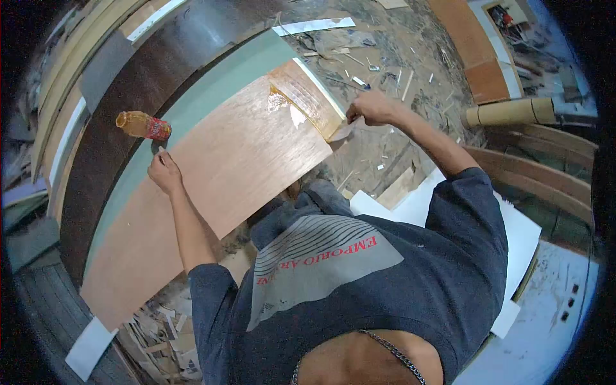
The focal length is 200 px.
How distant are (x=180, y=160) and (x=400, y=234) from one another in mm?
570

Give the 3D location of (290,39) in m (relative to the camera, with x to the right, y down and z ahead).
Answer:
(-0.122, -1.204, 1.183)

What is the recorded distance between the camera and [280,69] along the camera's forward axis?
0.475 m

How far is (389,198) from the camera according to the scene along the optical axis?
1584mm

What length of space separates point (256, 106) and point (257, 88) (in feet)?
0.177

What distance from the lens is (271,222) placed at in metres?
0.728

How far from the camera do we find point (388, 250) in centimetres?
24.5

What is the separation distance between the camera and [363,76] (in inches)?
52.71

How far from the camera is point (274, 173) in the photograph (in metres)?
0.505

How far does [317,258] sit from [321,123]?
0.358m

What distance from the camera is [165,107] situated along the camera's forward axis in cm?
44.2

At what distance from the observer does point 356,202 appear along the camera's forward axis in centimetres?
129.6

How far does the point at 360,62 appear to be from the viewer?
1320 millimetres

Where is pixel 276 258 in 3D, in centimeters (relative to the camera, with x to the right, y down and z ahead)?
(-5.6, 12.2, 36.0)

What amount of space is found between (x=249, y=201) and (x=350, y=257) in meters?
0.324

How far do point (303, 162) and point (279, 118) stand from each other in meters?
0.134

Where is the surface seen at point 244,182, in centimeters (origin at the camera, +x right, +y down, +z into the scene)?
(-16.0, -3.0, 49.7)
